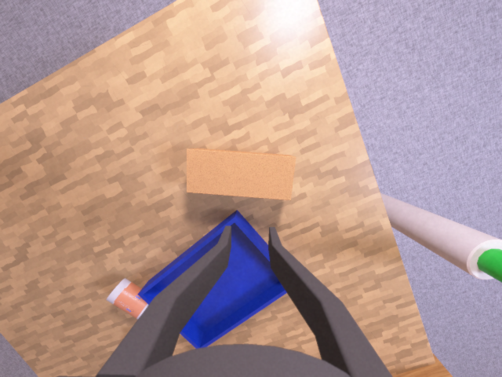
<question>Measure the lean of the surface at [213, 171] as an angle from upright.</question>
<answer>about 90 degrees</answer>
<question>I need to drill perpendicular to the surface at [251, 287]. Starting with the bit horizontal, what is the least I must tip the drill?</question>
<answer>about 90 degrees</answer>
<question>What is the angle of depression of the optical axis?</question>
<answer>about 77 degrees</answer>
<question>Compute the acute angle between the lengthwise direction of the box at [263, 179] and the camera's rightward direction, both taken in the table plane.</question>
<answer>about 4 degrees</answer>
